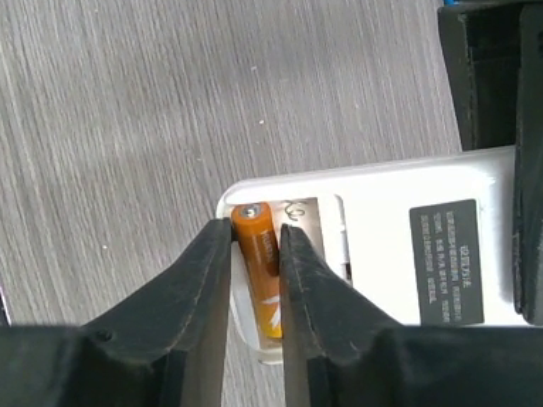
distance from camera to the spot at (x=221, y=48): 33.9 cm
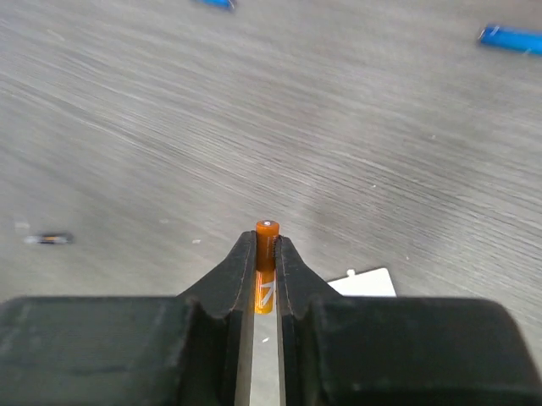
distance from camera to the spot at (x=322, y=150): 23.7 cm
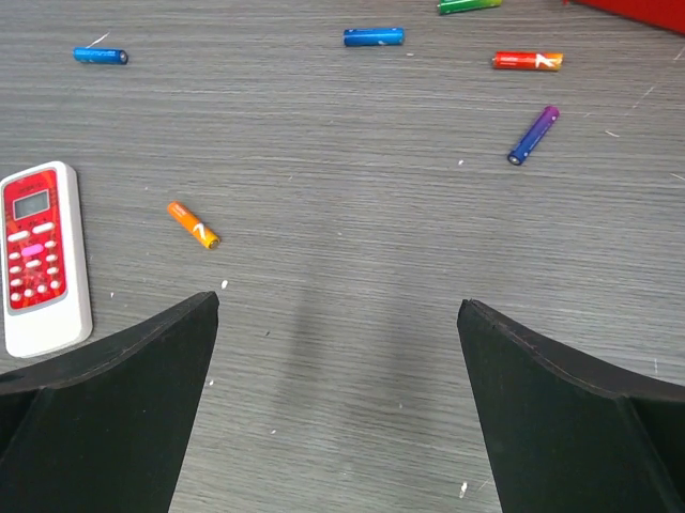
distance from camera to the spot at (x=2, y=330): 28.7 cm
